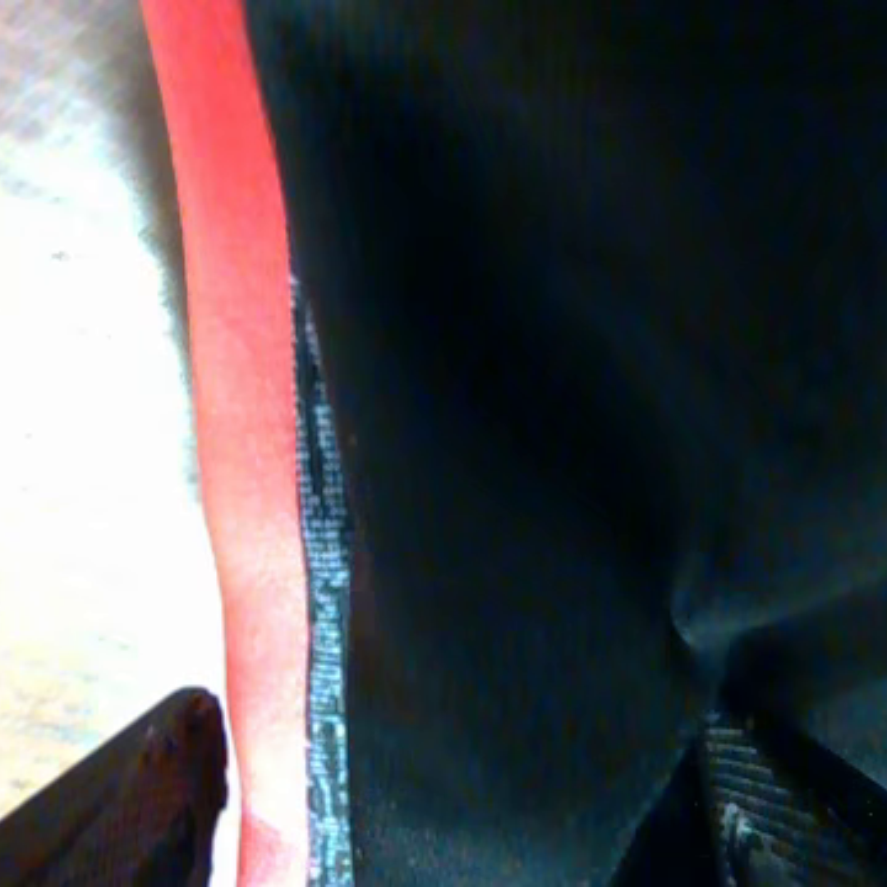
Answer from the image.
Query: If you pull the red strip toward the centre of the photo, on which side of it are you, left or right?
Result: Right.
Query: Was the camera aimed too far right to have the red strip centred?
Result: Yes.
